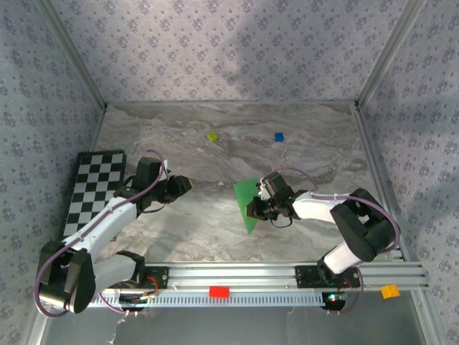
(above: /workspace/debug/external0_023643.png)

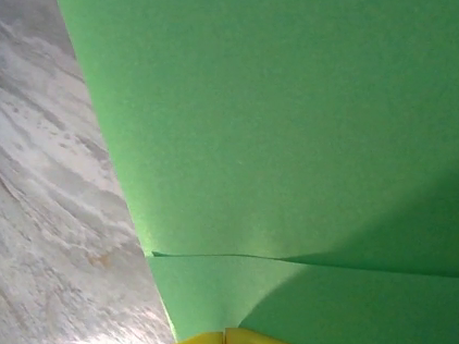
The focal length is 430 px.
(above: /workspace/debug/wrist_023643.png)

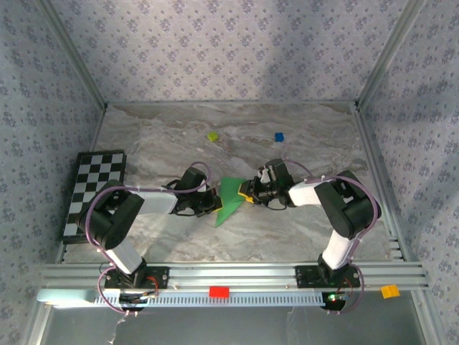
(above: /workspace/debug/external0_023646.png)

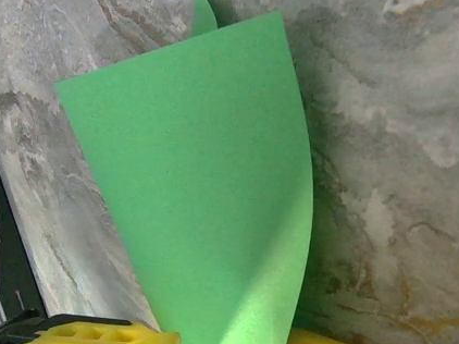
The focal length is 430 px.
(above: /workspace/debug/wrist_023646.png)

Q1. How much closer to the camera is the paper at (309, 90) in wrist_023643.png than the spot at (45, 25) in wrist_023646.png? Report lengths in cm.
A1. 12.1

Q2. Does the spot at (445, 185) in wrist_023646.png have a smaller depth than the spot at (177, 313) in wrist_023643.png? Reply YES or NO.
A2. YES

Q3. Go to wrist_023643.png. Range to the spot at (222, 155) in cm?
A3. 7.9

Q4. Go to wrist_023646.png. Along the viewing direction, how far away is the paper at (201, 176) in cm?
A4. 8.3

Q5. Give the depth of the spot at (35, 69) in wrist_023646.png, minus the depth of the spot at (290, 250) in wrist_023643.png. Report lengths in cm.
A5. 14.6

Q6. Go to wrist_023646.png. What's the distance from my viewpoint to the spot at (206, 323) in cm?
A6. 10.1

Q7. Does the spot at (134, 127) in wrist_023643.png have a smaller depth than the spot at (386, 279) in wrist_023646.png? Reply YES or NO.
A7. NO

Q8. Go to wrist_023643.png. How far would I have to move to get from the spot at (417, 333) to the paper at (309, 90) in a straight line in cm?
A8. 4.0

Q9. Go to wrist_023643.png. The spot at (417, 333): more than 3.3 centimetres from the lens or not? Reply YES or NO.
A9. YES

